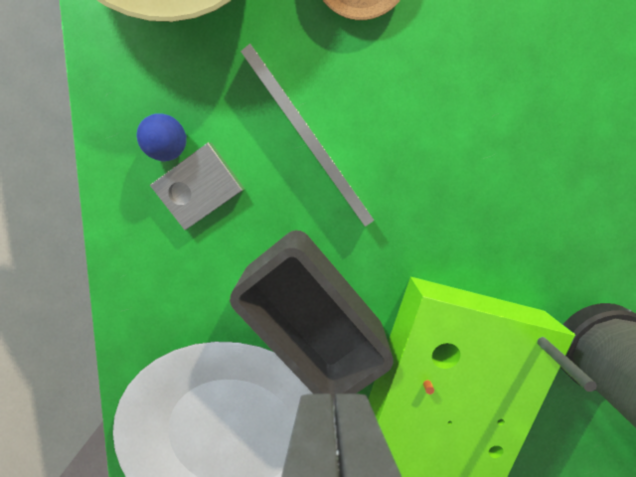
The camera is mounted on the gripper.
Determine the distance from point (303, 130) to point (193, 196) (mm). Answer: 117
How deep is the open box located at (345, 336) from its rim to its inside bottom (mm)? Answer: 55
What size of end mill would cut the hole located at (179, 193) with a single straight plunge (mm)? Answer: 21
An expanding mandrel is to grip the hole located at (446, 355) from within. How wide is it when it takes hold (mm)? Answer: 26
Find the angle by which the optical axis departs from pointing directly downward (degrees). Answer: 15
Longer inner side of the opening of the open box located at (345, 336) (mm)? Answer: 128
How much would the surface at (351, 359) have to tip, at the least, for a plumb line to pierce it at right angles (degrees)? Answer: 89
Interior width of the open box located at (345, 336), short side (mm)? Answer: 64
